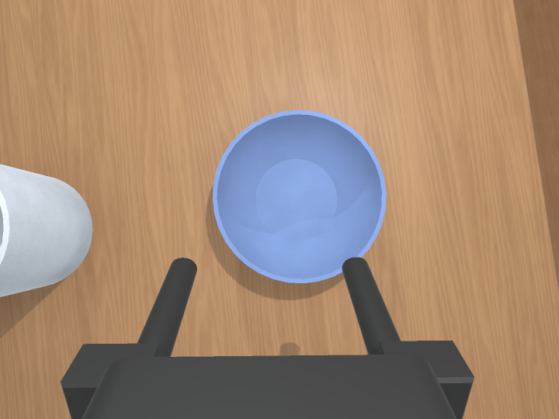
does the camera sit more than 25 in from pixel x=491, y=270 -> Nope.
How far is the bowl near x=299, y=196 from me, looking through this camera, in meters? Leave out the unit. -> 0.296
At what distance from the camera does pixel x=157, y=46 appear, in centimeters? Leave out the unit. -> 30.4
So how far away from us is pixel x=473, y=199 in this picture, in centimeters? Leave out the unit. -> 30.4
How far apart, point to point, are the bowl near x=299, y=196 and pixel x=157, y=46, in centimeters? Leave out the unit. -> 16.1
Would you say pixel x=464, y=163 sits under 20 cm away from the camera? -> Nope.
